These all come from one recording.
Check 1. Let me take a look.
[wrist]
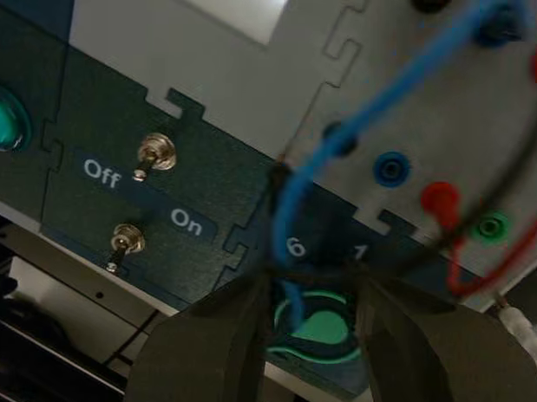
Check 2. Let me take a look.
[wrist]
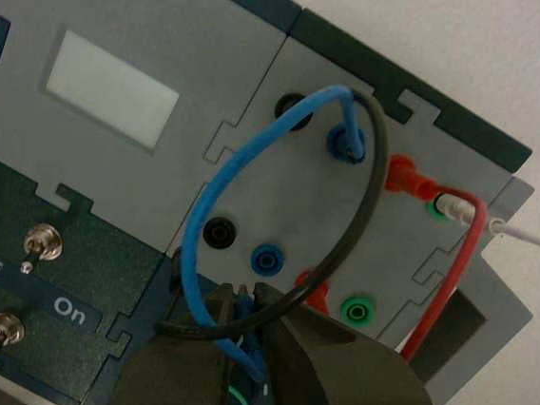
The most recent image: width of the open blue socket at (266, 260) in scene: 0.014 m
